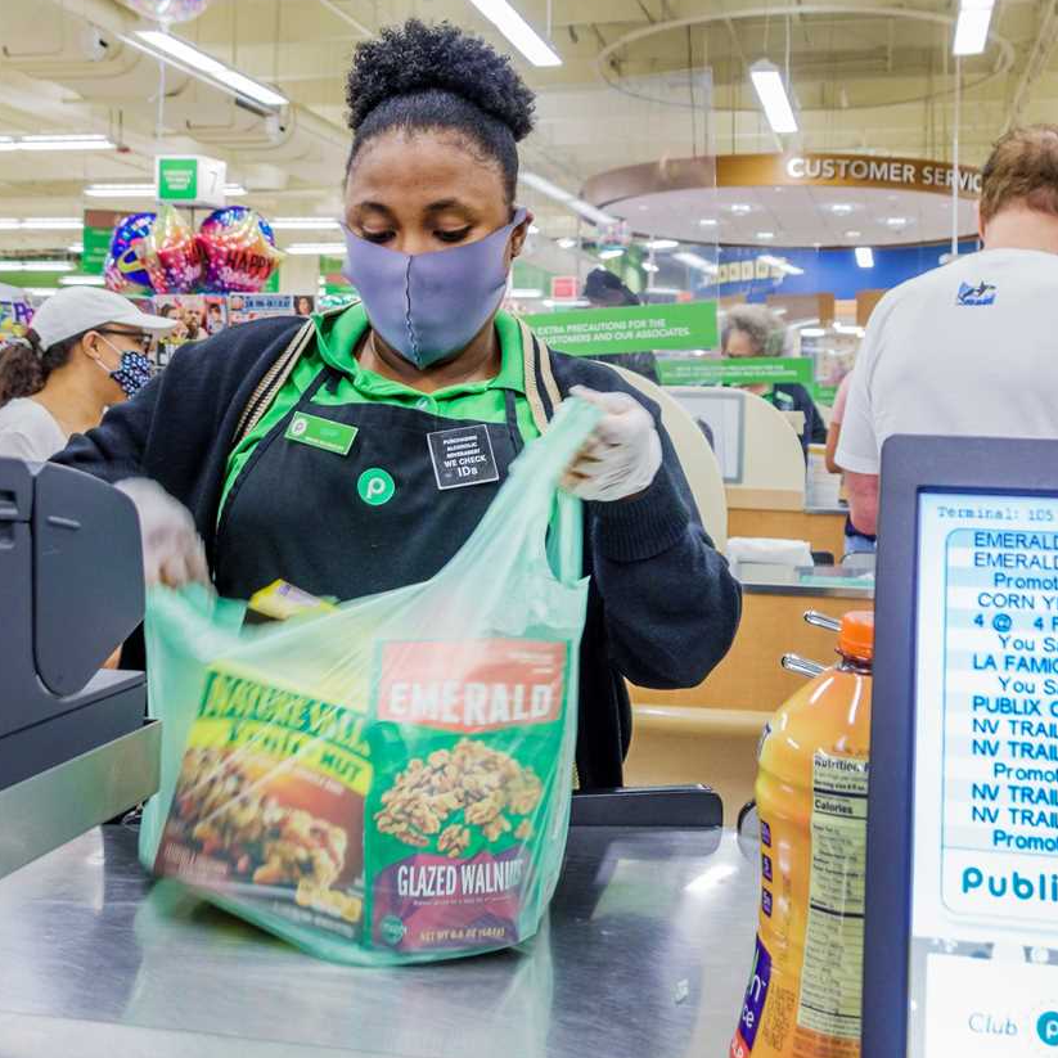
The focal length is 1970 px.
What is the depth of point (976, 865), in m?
1.037
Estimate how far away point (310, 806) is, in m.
1.288
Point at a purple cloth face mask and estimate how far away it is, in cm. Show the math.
Location: (431, 292)
Opposite edges: (365, 305), (507, 275)
Size in pixels = √((507 - 365)² + (305 - 275)²) = 145 px
Actual size ≈ 12.6 cm
Depth = focal length × actual size / size in pixels = 1970 × 12.6 / 145 = 171.2 cm
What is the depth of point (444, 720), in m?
1.279
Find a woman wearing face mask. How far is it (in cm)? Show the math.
Location: (408, 395)
Opposite edges: (349, 80), (618, 783)
Size in pixels = √((618 - 349)² + (783 - 80)²) = 753 px
Actual size ≈ 64.2 cm
Depth = focal length × actual size / size in pixels = 1970 × 64.2 / 753 = 168.0 cm
